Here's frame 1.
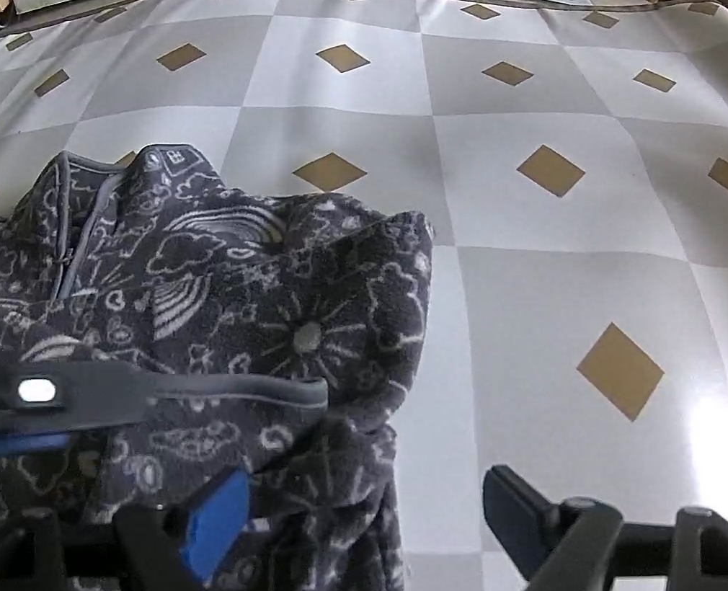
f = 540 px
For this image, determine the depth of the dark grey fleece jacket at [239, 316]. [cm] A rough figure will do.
27 cm
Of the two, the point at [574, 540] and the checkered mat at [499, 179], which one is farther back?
The checkered mat at [499, 179]
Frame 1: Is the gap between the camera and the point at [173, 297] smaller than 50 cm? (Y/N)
Y
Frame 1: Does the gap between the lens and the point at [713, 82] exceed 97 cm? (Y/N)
N
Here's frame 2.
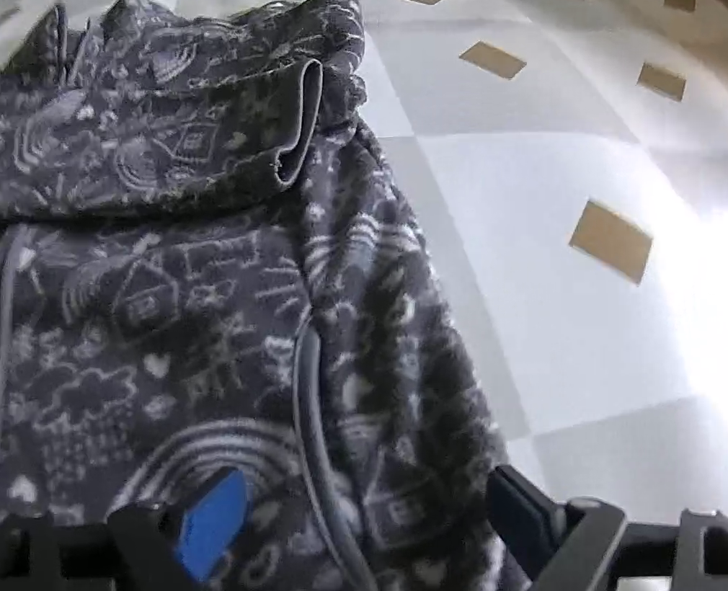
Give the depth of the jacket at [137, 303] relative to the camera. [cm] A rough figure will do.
21 cm
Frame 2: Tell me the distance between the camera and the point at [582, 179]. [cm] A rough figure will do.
29 cm
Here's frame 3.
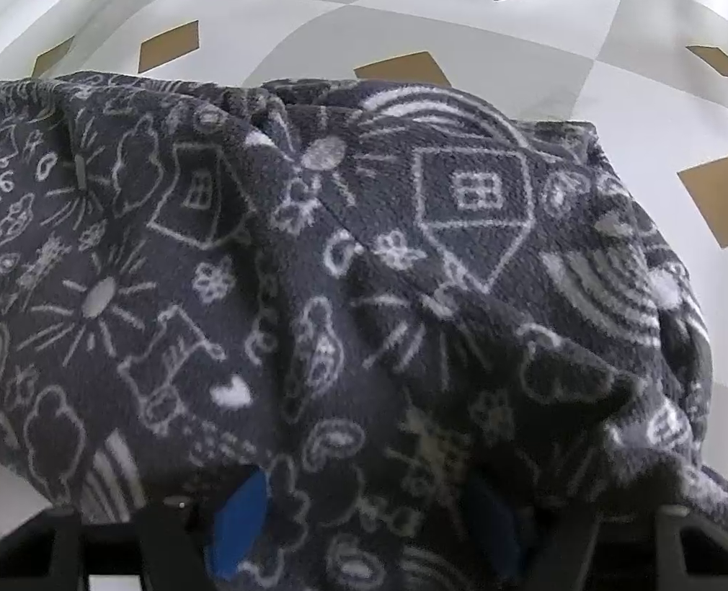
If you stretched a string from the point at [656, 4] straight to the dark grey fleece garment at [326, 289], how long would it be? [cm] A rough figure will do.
41 cm
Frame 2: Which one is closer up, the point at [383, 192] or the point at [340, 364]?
The point at [340, 364]
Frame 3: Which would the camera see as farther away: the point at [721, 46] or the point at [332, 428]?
The point at [721, 46]
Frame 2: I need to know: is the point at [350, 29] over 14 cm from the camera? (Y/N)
Y
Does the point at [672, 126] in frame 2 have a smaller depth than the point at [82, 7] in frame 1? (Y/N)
Y
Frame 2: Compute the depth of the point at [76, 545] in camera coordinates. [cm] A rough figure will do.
7 cm
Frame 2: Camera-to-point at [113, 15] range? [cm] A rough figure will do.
37 cm
